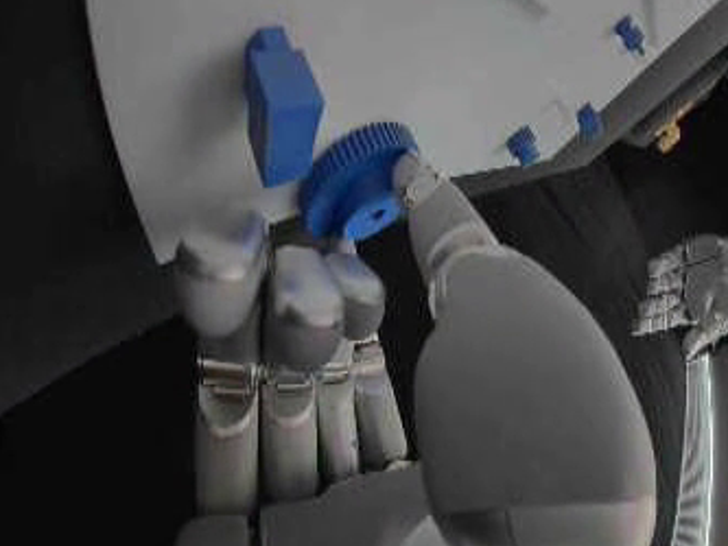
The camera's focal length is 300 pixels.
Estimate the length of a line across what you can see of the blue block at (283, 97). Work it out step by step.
Actual span ≈ 3.1 cm
Edges: (275, 27), (293, 181)
Apparent span = √((293 − 275)² + (181 − 27)²) = 155 px
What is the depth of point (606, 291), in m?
1.338
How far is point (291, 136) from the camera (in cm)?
5.6
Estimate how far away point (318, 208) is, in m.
0.126
